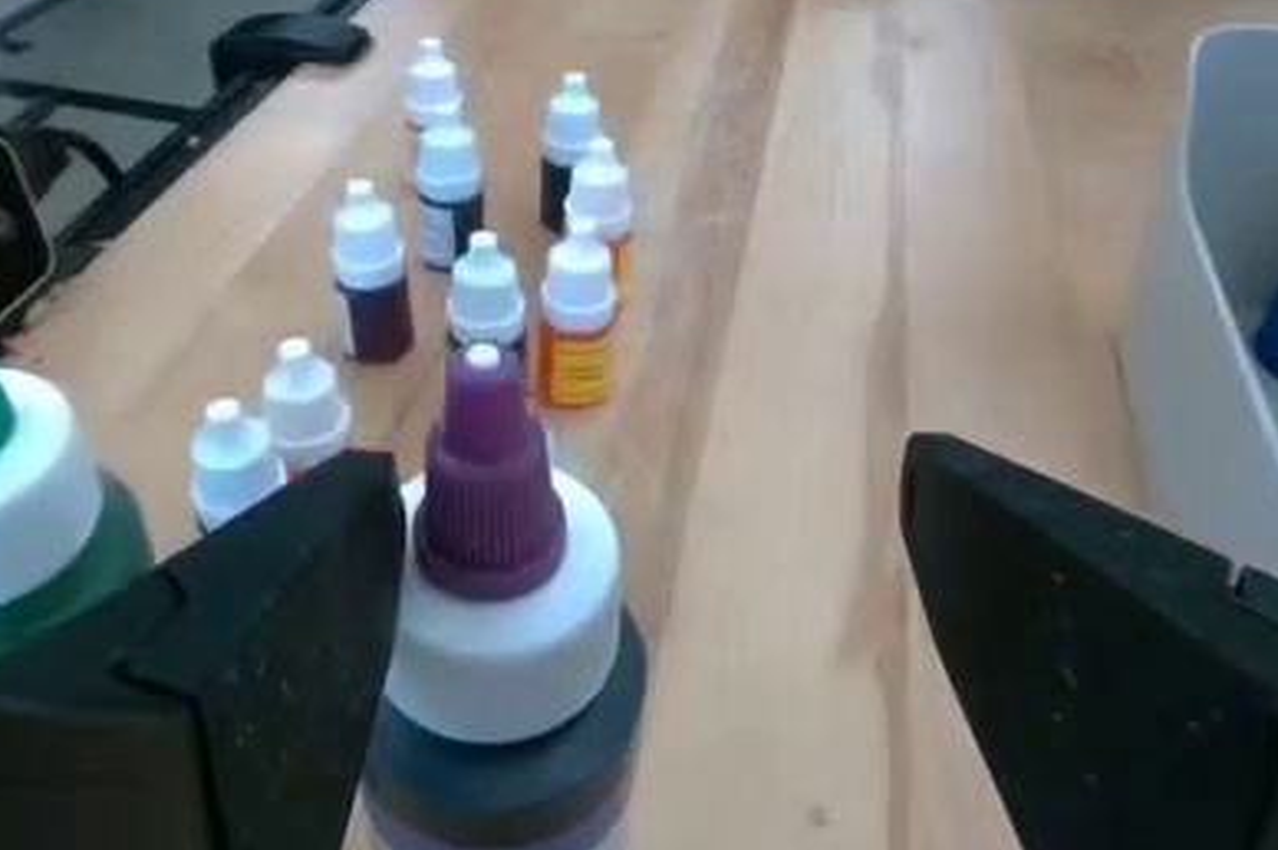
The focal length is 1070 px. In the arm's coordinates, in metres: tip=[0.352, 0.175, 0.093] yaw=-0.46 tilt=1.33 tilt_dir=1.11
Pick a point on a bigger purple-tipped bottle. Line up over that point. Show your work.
Bigger purple-tipped bottle: pixel (482, 584)
Going straight down, the gripper lands at: (649, 642)
Error right in the image ≈ -0.017 m
Error up in the image ≈ -0.008 m (measured in the arm's xy plane; from this camera angle, the point appears above the landing spot)
Image right, in the arm's axes = (cos(yaw), sin(yaw)) = (cos(-0.46), sin(-0.46)) = (0.896, -0.444)
Image up, in the arm's axes = (-sin(yaw), cos(yaw)) = (0.444, 0.896)
Move = error right × image right + error up × image up = -0.017 × (0.896, -0.444) + (-0.008) × (0.444, 0.896) = (-0.019, 0.000) m
New position = tip + move = (0.352, 0.175) + (-0.019, 0.000) = (0.333, 0.175) m
Length of the move = √((-0.019)² + 0.000²) = 0.019 m
Already lined up (within 0.02 m)? 0.019 < 0.02, so yes
